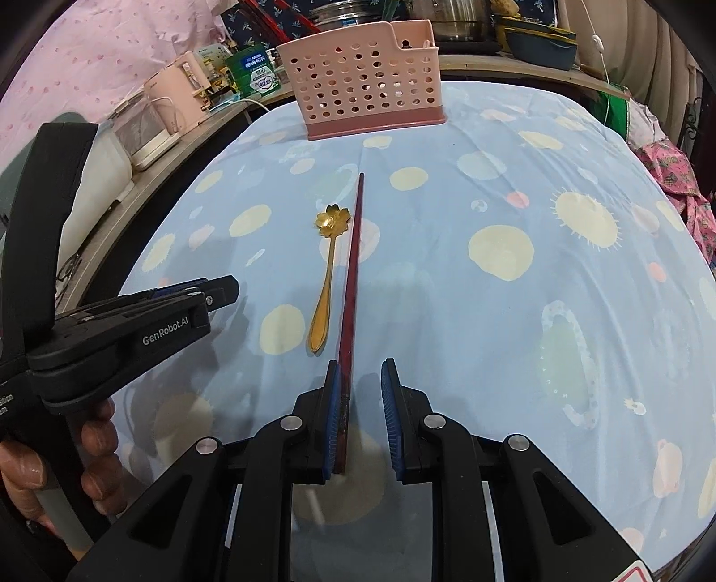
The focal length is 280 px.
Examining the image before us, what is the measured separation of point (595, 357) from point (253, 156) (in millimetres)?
436

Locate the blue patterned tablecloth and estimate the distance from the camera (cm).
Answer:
(492,313), 14.2 cm

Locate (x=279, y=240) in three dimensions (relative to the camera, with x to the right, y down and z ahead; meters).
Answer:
(-0.066, -0.050, 0.218)

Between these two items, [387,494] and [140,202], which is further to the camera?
[140,202]

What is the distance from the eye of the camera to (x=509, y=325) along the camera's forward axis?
0.14 metres

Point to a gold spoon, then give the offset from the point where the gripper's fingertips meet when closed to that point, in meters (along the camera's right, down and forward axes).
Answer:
[324, 286], offset (-0.024, -0.046, 0.050)

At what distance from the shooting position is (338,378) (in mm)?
110

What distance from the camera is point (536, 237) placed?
16.0cm

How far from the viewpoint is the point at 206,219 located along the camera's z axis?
0.28m

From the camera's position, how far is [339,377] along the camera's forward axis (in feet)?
0.37

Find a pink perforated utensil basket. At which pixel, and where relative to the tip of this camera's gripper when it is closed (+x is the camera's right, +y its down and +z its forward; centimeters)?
(367, 85), offset (0.8, -29.1, 12.5)

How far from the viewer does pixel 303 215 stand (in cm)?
22.9

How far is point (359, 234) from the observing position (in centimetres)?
19.8

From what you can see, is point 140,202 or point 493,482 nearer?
point 493,482

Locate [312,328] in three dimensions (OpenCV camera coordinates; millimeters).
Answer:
(-28, 16, 161)

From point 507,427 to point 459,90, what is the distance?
1.663ft

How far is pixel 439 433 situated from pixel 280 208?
23.6 cm

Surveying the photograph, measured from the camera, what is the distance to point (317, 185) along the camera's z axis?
25.1 centimetres

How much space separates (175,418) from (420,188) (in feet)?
0.85

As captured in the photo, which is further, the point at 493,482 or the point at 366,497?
the point at 366,497

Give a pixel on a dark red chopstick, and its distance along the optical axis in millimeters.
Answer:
(351,278), 176 millimeters
